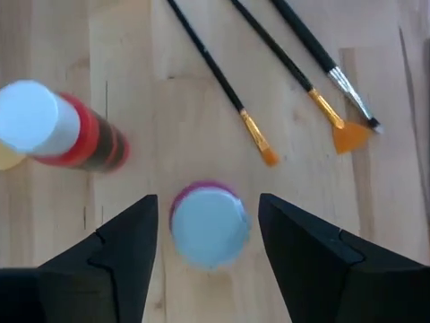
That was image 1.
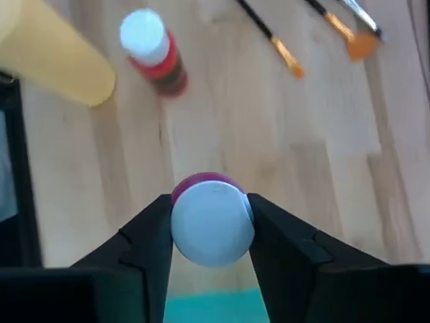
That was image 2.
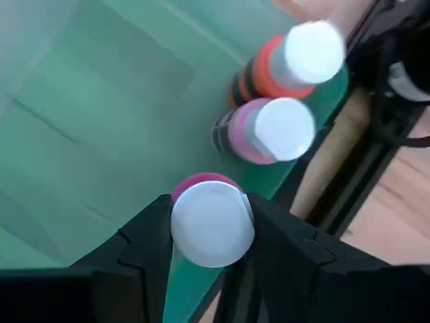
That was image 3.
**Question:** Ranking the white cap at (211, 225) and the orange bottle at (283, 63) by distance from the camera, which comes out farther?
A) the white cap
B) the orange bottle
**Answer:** B)

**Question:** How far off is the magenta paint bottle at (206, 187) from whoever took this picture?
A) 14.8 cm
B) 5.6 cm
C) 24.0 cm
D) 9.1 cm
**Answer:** D)

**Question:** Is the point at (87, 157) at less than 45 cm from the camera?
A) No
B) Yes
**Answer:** B)

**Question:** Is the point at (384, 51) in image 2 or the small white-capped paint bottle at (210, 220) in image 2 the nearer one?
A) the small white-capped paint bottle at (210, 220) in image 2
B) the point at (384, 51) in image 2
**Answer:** A)

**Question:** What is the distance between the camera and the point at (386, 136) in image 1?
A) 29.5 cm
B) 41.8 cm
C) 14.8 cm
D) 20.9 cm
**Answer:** D)

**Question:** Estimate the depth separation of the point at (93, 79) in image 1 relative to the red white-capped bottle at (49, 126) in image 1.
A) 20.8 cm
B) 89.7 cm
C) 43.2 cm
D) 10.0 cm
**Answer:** D)

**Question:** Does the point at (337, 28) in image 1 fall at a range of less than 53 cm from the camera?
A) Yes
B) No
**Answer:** A)

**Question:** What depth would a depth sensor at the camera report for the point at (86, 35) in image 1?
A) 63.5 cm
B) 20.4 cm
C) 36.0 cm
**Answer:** B)

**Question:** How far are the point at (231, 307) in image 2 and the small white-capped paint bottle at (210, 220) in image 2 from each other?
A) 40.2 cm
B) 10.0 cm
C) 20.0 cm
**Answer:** C)

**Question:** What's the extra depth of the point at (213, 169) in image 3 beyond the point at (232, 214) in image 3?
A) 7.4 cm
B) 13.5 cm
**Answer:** B)

